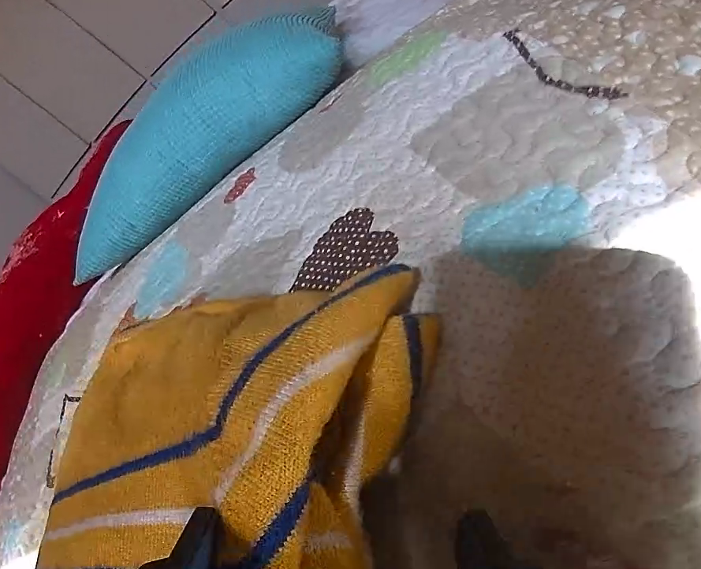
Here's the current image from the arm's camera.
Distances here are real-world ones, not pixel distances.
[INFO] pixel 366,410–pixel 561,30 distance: 0.257 metres
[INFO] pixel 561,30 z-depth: 0.247 metres
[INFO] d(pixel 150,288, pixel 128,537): 0.385 metres
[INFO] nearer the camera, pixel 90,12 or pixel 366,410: pixel 366,410
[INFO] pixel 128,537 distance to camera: 0.128 metres
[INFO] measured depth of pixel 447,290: 0.193 metres
